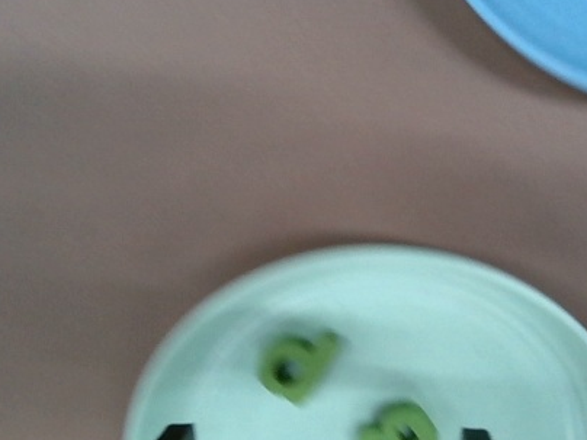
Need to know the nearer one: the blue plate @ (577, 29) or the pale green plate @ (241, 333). The blue plate.
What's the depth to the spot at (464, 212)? 20.3cm.
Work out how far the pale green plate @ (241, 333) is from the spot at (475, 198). 10.2cm.
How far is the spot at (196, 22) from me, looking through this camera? 20.2cm.
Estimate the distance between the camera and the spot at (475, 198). 20.1cm.
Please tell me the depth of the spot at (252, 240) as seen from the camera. 21.8cm.
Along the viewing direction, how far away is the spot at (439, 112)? 19.6cm.
